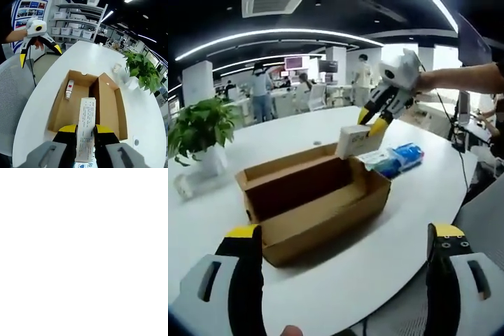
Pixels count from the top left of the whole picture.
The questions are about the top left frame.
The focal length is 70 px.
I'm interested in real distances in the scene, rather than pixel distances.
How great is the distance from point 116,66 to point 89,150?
26.73 inches

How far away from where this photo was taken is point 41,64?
5.688ft

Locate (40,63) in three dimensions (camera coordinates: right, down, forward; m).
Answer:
(-1.235, -0.613, 1.766)

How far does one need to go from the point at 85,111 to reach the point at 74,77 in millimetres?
288

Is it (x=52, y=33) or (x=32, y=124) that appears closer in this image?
(x=32, y=124)

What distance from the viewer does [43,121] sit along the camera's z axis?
0.239 meters

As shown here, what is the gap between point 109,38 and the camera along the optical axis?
4.914 m

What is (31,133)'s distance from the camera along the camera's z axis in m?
0.183

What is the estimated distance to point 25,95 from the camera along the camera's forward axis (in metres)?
0.290

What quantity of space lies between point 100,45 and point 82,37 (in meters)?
0.963

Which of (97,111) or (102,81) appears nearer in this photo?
(97,111)

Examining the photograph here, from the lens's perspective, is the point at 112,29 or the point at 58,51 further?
the point at 112,29

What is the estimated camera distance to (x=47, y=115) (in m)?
0.263

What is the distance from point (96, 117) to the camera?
0.234m

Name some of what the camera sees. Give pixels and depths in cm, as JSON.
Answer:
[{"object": "small tube", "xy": [69, 90], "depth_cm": 34.6}, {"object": "pack", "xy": [85, 129], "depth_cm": 9.7}]

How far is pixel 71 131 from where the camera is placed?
0.255 feet

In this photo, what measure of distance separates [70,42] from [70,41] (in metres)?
0.166

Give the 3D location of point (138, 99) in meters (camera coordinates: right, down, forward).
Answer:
(0.445, 0.120, 0.475)
